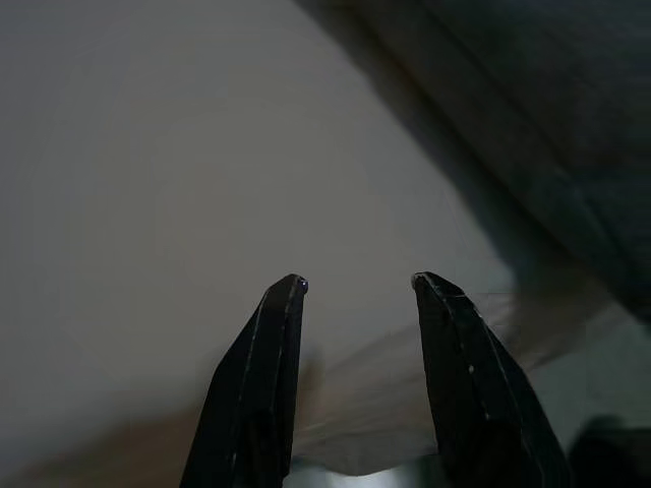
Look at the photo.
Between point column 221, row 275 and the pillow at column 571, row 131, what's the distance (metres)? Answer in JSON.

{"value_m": 0.181}

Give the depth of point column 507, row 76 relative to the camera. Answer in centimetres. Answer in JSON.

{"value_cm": 20.7}

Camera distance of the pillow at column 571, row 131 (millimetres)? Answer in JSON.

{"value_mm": 189}

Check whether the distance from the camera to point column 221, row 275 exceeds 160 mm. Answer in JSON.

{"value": true}

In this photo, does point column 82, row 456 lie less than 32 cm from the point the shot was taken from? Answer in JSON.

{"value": true}

